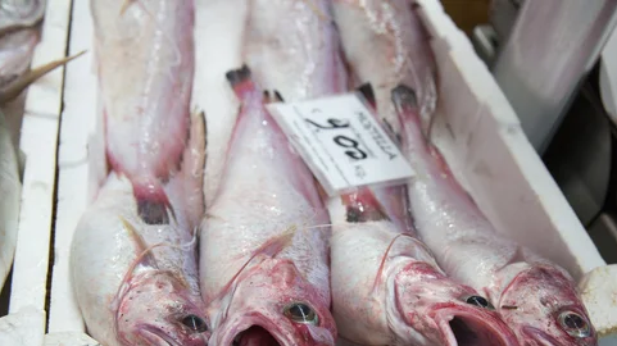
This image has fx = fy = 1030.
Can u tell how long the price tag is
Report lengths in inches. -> 4.4
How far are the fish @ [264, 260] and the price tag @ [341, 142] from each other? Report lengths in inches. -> 6.3
